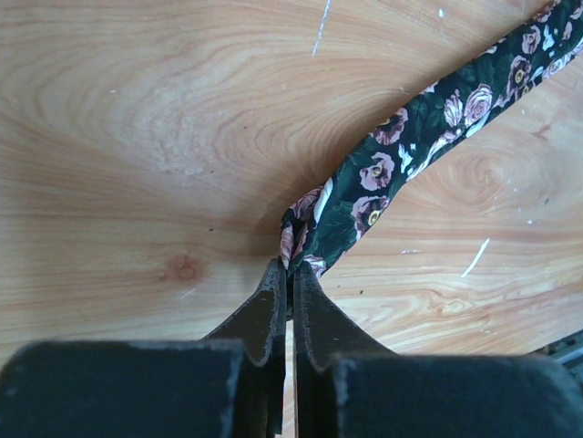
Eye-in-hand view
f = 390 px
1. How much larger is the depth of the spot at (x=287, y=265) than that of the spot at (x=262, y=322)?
About 5.3cm.
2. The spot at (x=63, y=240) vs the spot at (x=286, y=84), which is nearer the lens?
The spot at (x=63, y=240).
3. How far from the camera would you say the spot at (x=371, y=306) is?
About 21.6cm.
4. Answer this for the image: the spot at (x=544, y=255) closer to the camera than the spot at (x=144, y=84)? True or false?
False.
